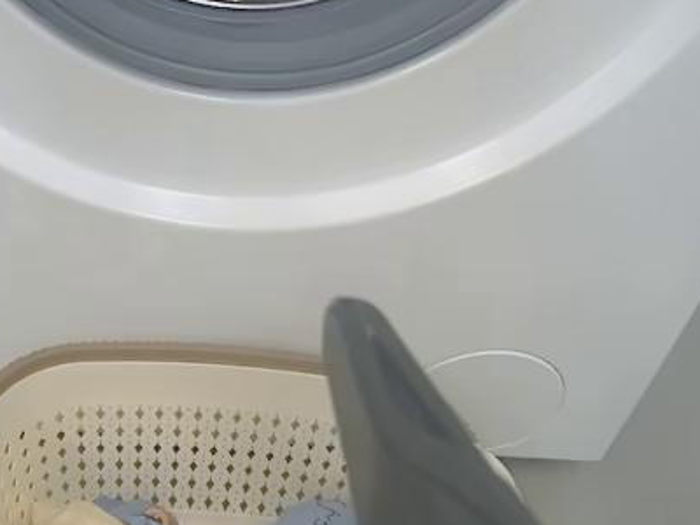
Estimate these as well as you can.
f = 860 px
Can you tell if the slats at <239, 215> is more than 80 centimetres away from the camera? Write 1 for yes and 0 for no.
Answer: I can't find the slats in this picture.
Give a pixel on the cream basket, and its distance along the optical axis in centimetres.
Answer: <160, 424>, 53.6 centimetres
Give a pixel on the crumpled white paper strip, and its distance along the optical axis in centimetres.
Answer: This photo doesn't show any crumpled white paper strip.
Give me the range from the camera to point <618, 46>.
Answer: The depth at point <618, 46> is 44.4 centimetres.
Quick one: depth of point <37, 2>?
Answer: Relative to the camera, point <37, 2> sits at a depth of 38.3 centimetres.
